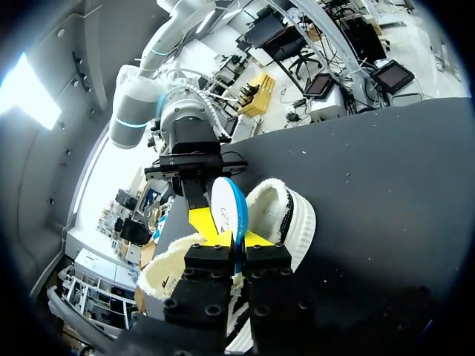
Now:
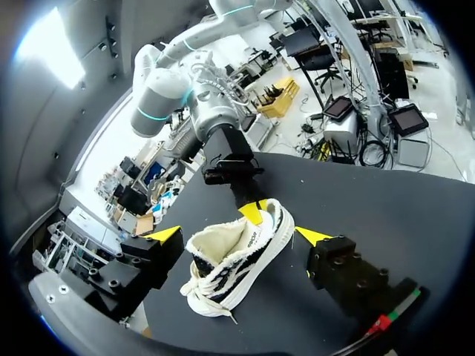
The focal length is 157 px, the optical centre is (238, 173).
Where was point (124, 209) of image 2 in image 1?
[129, 242]
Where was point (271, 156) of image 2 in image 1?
[254, 140]
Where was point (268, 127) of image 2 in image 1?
[252, 126]
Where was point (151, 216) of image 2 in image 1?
[153, 244]
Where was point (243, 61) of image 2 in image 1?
[214, 70]
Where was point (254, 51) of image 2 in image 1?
[224, 58]
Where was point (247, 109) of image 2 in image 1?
[228, 114]
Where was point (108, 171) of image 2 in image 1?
[106, 207]
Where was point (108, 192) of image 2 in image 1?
[110, 228]
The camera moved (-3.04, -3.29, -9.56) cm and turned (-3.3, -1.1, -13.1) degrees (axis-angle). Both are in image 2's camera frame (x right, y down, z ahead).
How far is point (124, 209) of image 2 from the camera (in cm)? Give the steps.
In image 1: (129, 242)
Lens distortion: too large to triangulate
Depth by eye ≈ 312.3 cm
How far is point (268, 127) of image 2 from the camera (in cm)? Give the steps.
In image 1: (252, 126)
Lens distortion: small
With the camera's turn undone = (252, 126) rotated by (3.3, 1.1, 13.1) degrees = (267, 121)
Disparity in y = 121 − 127 = -6 px, too small to triangulate
Depth by eye ≈ 194.6 cm
